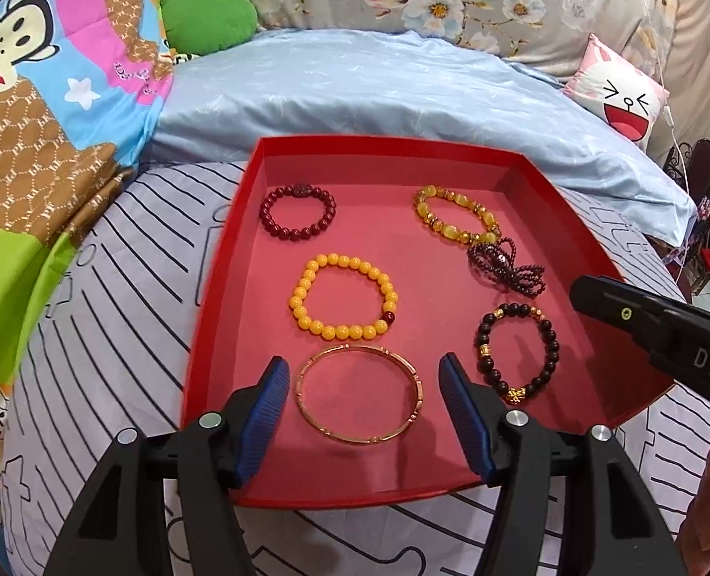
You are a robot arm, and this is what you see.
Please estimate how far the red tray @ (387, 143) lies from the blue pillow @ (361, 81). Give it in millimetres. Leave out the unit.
246
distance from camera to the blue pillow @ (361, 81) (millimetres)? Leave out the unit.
382
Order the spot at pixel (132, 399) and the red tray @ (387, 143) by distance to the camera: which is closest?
spot at pixel (132, 399)
